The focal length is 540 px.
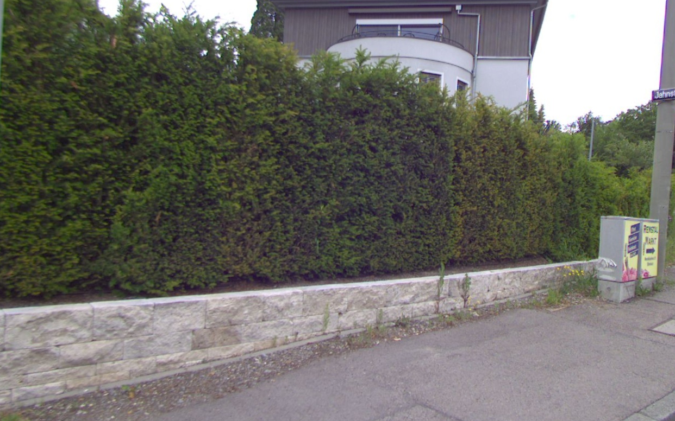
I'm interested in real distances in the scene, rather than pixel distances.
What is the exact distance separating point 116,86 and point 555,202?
22.1ft

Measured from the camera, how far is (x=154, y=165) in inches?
171

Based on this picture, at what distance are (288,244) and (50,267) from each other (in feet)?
6.37

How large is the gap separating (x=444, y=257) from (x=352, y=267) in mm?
1438

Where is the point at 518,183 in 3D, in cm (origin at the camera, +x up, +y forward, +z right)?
(38, 766, 263)

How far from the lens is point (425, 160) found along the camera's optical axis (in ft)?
21.0

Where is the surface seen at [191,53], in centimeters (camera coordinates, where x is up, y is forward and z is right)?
(126, 457, -121)

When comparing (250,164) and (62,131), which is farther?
(250,164)

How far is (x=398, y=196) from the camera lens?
6135 millimetres

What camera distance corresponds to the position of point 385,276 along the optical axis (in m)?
5.95

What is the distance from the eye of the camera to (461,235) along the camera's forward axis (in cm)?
671

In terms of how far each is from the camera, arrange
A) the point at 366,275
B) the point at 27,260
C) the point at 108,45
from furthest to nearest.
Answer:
the point at 366,275, the point at 108,45, the point at 27,260

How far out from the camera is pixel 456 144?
665cm

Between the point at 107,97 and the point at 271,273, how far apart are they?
1.96m

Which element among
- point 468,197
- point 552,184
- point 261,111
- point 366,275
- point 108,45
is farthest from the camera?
point 552,184

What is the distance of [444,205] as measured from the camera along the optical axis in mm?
6576

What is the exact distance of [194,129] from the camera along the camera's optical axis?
4.58 metres

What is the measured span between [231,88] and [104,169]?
1.23m

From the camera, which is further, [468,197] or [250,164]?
[468,197]

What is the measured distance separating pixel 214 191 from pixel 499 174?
13.9 ft

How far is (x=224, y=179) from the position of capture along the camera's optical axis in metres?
4.71

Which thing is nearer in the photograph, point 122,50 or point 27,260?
point 27,260

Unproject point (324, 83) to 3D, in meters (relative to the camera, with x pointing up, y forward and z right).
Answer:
(1.22, 5.41, -0.12)
